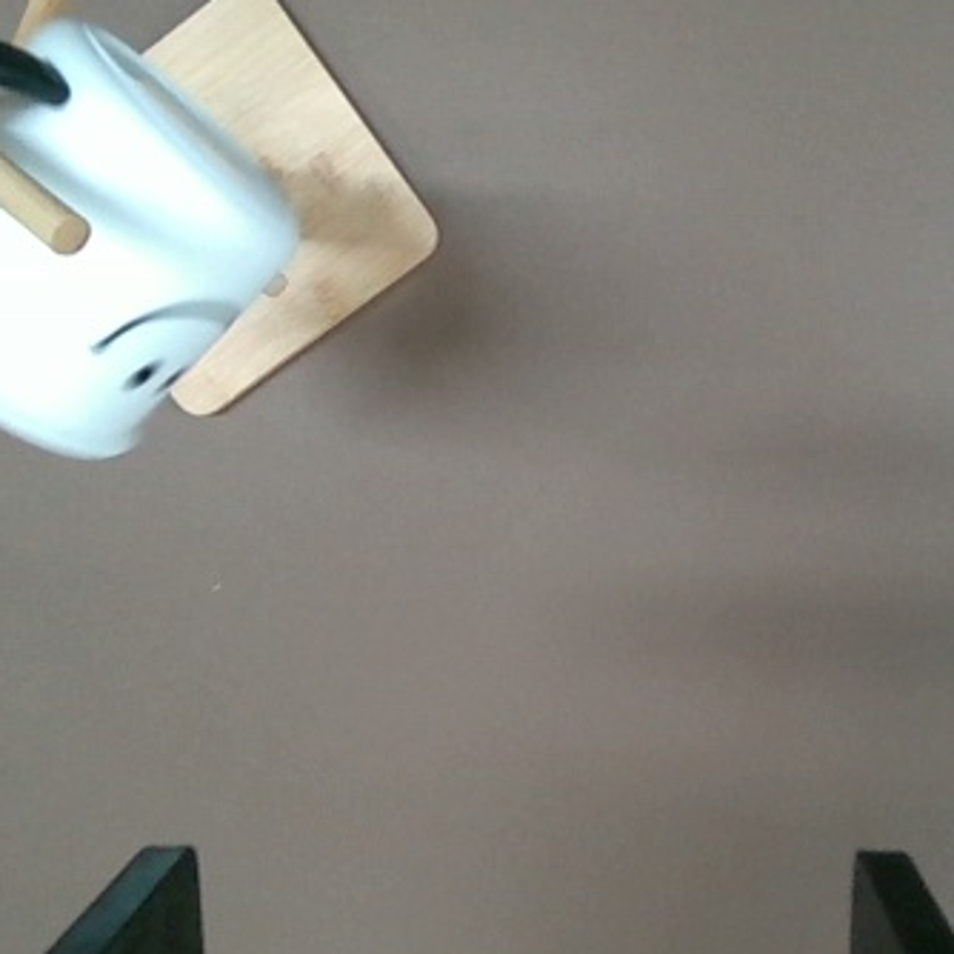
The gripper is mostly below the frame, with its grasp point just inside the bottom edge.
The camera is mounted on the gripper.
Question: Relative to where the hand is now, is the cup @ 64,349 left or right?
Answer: Left.

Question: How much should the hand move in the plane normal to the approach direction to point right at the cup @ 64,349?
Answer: 5.1in left, 3.5in up.

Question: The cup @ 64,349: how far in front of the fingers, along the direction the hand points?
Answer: 5.2in.

